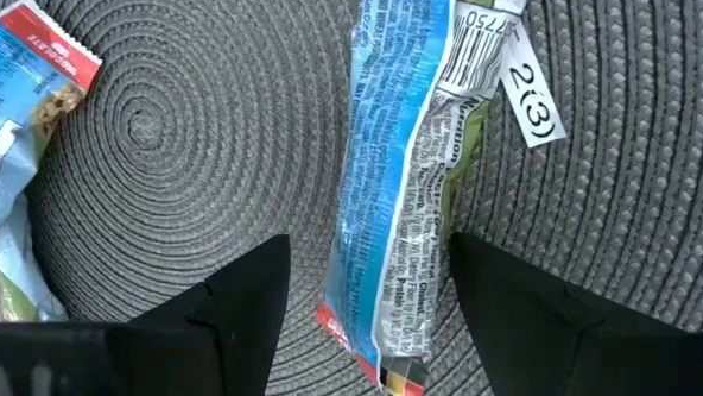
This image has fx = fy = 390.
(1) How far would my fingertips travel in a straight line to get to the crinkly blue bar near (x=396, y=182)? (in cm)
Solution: About 2.8 centimeters
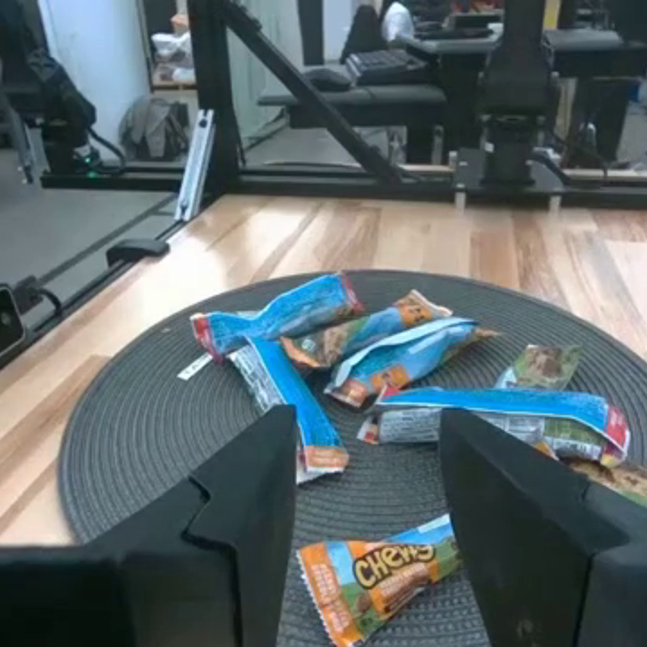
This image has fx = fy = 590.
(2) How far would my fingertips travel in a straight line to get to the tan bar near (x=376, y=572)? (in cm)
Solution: About 15.3 centimeters
